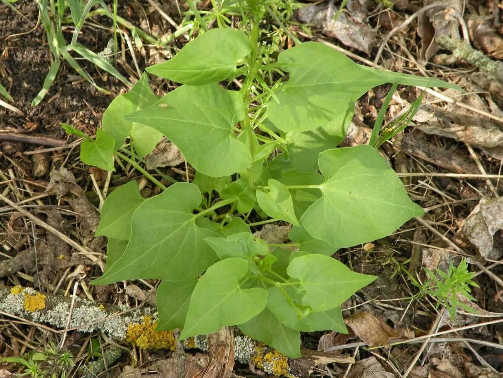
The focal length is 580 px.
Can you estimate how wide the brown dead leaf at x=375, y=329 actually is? 1.4 centimetres.
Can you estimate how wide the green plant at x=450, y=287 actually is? 3.0 centimetres.
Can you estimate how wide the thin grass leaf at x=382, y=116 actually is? 0.3 centimetres.
